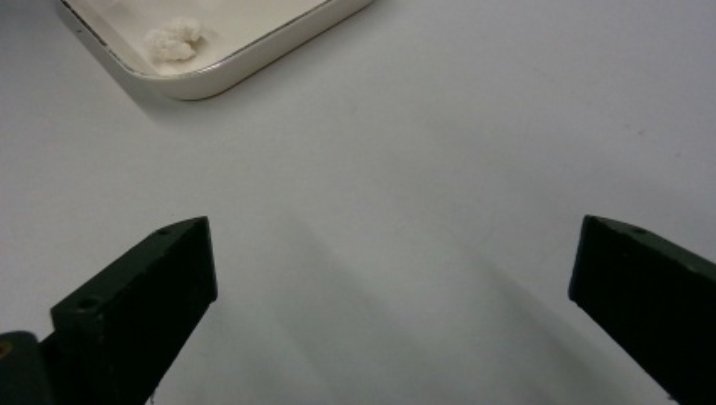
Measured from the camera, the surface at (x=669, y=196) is 12.9 cm away.
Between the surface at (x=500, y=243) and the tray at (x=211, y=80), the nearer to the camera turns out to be the surface at (x=500, y=243).
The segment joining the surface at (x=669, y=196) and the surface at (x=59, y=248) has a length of 21.7 cm.
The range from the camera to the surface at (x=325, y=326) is 11.1 cm.
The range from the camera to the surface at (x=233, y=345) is 10.9 cm.
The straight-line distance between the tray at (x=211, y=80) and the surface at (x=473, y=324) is 13.9 cm.
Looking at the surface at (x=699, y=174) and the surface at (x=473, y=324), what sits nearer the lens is the surface at (x=473, y=324).
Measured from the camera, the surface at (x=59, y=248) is 12.9 cm away.
